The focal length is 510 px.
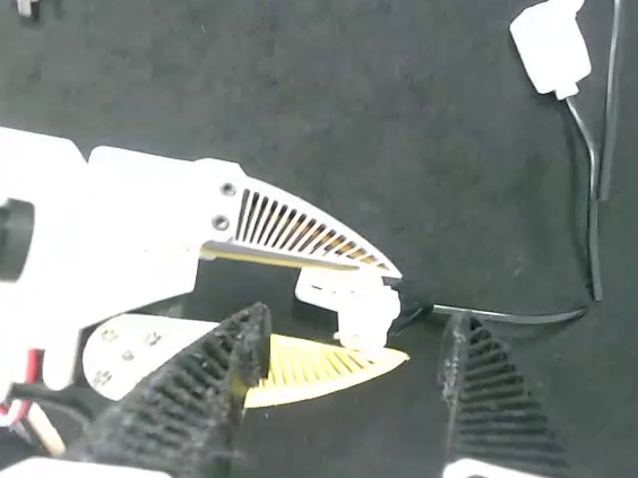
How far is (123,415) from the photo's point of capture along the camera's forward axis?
89mm

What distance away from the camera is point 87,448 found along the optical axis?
0.267ft

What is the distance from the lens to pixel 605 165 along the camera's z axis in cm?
32.4

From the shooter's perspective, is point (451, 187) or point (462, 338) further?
point (451, 187)

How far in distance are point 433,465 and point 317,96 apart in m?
0.23

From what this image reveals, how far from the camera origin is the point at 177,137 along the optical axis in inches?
11.55

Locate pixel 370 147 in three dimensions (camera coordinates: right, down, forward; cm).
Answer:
(3.1, -5.5, 30.6)

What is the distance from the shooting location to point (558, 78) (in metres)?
0.32

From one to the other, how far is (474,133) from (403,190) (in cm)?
5.7

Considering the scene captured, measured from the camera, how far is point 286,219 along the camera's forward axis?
15.9cm

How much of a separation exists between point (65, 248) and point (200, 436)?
73mm

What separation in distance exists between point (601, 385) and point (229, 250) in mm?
271

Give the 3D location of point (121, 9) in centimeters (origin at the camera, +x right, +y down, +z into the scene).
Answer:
(-11.3, -13.2, 29.3)

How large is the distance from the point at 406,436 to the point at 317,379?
16.2cm

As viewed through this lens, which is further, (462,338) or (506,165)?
(506,165)

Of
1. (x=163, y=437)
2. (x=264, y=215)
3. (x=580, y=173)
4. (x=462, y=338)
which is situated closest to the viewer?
(x=163, y=437)

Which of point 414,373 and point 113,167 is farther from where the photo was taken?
point 414,373

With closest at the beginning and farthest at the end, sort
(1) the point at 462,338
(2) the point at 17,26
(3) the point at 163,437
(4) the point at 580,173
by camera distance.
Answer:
(3) the point at 163,437
(1) the point at 462,338
(2) the point at 17,26
(4) the point at 580,173

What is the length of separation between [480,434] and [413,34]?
274mm

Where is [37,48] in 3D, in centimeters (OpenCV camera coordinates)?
(-15.8, -10.8, 28.7)

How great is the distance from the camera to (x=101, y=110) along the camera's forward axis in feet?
0.95

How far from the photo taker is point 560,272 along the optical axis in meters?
0.32

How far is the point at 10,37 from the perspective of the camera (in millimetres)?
285
